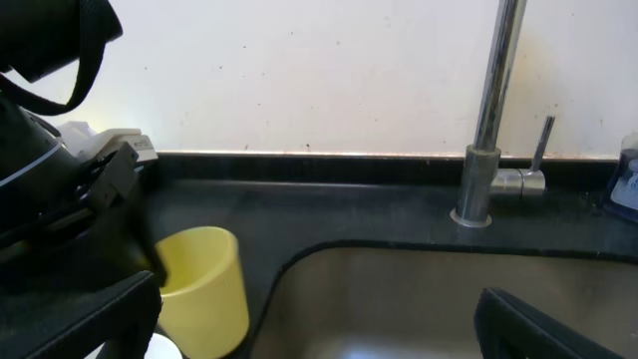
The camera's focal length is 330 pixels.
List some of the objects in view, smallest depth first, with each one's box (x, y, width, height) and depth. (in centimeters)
- yellow cup: [157, 227, 91, 132], 21.6 cm
- metal sink: [251, 248, 387, 111], 37.0 cm
- metal faucet: [451, 0, 103, 227], 37.7 cm
- dark soap bottle: [603, 133, 35, 89], 41.7 cm

